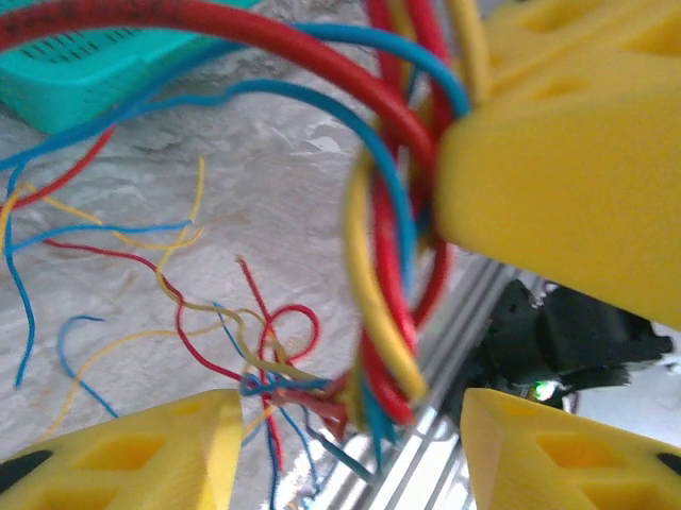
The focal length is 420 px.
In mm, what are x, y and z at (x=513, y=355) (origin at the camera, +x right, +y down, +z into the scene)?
(158, 94, 391)

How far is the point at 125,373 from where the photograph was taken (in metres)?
0.26

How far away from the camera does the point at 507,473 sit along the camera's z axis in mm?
65

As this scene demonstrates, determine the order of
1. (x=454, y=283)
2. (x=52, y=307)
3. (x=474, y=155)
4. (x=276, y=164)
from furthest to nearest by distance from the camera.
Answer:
(x=454, y=283) > (x=276, y=164) > (x=52, y=307) > (x=474, y=155)

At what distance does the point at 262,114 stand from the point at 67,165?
0.576ft

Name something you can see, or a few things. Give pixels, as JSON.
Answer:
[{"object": "cables", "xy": [385, 266]}]

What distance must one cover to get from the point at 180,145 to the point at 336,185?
148mm

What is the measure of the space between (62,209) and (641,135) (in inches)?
12.85

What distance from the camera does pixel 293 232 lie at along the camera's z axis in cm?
36.8

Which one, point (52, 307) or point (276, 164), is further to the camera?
point (276, 164)

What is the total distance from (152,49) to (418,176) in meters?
0.24

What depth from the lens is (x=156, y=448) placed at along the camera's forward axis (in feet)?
0.23

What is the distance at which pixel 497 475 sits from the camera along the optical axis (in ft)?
0.23

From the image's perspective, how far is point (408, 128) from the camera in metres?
0.05

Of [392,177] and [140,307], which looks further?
[140,307]

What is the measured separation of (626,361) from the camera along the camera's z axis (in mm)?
302

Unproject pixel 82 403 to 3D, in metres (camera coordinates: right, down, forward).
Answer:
(-0.156, 0.088, 0.245)

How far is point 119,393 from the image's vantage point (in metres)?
0.26
